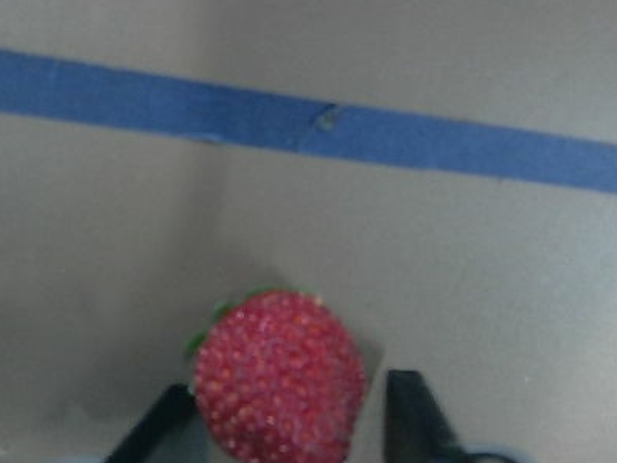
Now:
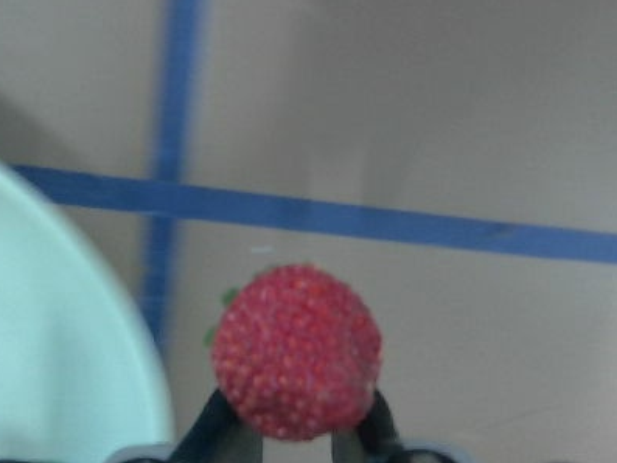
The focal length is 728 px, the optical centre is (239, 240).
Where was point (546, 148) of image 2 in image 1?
out of view
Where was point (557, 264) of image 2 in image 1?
out of view
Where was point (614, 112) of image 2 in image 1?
out of view
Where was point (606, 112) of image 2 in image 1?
out of view
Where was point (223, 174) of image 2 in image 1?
[158, 59]
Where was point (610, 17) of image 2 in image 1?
out of view
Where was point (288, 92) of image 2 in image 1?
out of view
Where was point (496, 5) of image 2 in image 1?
out of view
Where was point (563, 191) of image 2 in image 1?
out of view
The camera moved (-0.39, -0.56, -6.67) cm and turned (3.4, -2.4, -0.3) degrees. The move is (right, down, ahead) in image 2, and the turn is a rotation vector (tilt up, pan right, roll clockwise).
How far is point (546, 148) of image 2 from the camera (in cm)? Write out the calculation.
Same point in image 1: out of view, so can't triangulate
Depth by eye ≈ 20.0 cm
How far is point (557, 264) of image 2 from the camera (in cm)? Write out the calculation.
Same point in image 1: out of view, so can't triangulate
Depth by eye ≈ 21.5 cm
